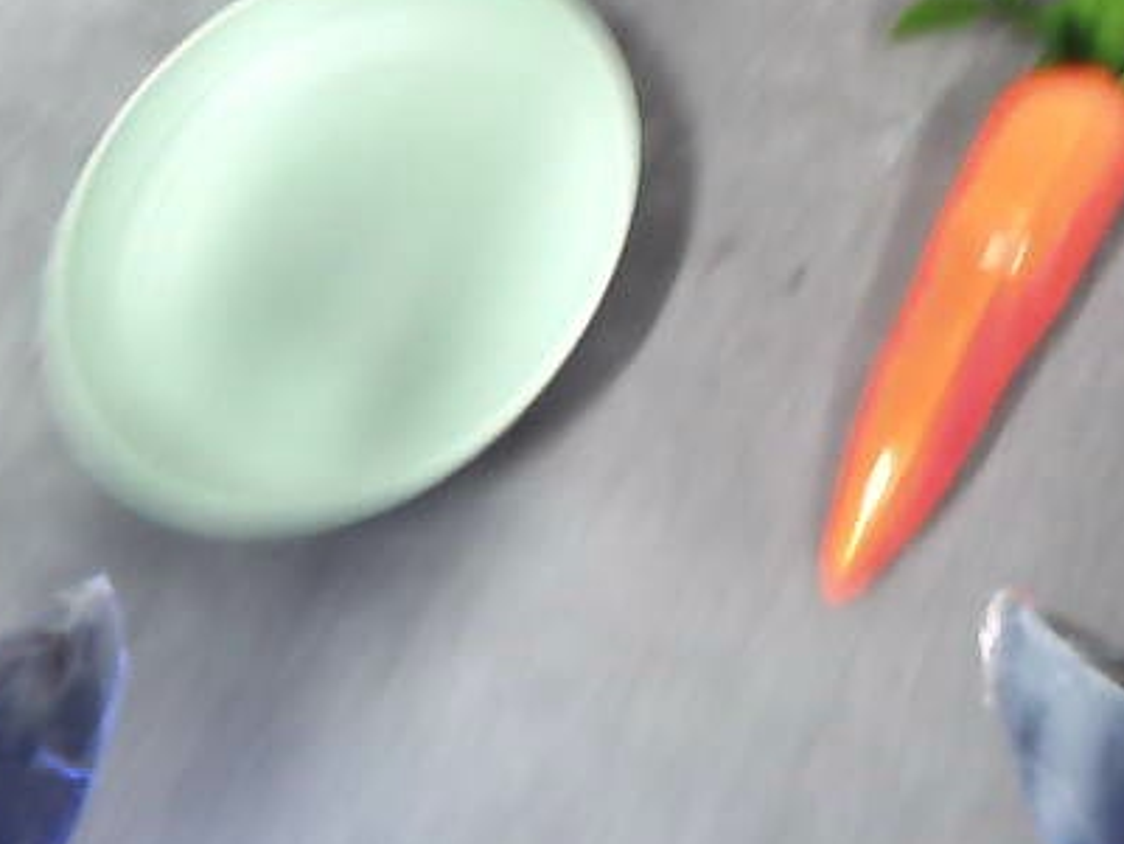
**Question:** Is a leftward sweep from the image centre the one that risks meeting the carrot?
**Answer:** no

**Question:** Is it true that the carrot is anywhere but the left half of the image?
**Answer:** yes

